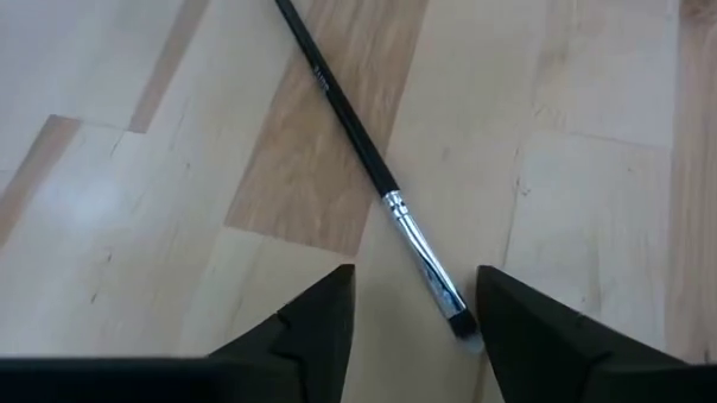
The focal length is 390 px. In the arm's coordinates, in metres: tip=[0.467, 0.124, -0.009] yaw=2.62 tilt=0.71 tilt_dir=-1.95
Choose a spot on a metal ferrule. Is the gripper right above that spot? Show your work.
Metal ferrule: at (446, 296)
Spot straight below the gripper: (418, 283)
Gap right in the image: about 0.008 m
Gap up in the image: about -0.004 m
Image right, in the arm's axes = (cos(yaw), sin(yaw)) = (cos(2.62), sin(2.62)) = (-0.867, 0.498)
Image up, in the arm's axes = (-sin(yaw), cos(yaw)) = (-0.498, -0.867)
Move = gap right * image right + gap up * image up = 0.008 * (-0.867, 0.498) + (-0.004) * (-0.498, -0.867) = (-0.005, 0.007) m
New position = tip + move = (0.467, 0.124) + (-0.005, 0.007) = (0.462, 0.131) m
Length of the move = sqrt((-0.005)^2 + 0.007^2) = 0.009 m
Lined up (within 0.02 m)? 0.009 < 0.02, so yes
